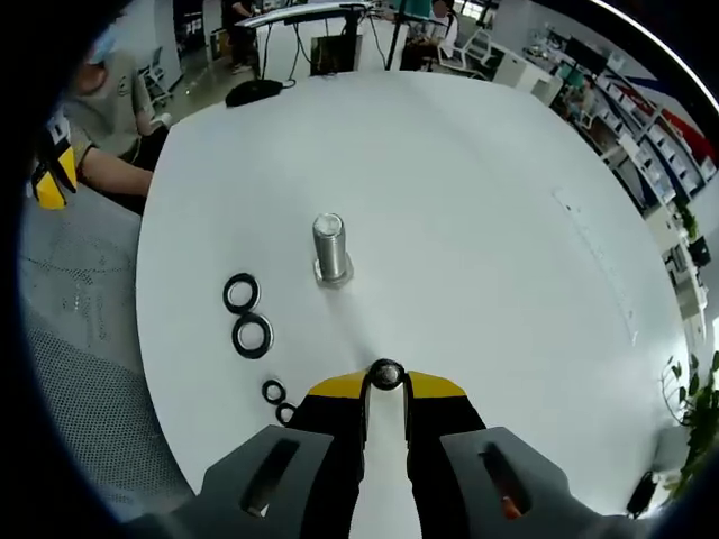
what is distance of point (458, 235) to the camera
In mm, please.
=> 224
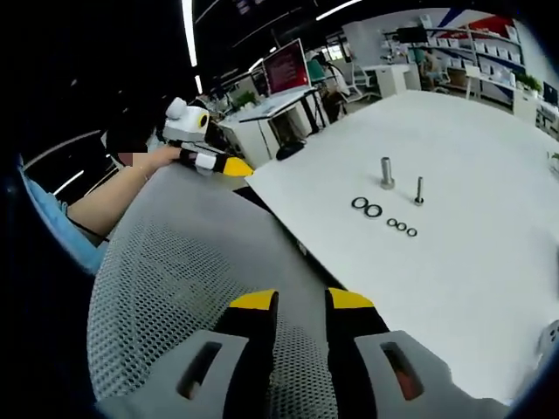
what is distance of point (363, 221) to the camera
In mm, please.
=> 322
